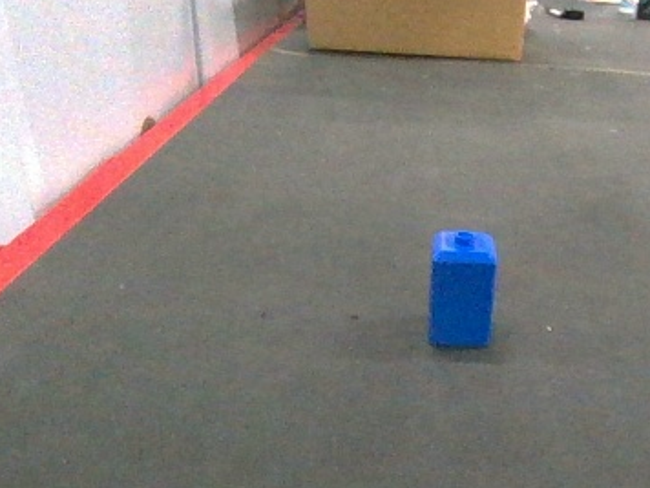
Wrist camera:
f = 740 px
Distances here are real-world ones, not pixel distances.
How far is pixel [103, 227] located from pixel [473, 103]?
About 72.1 cm

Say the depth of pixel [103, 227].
About 75.8 cm

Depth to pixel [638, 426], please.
About 44.0 cm

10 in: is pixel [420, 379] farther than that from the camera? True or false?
True

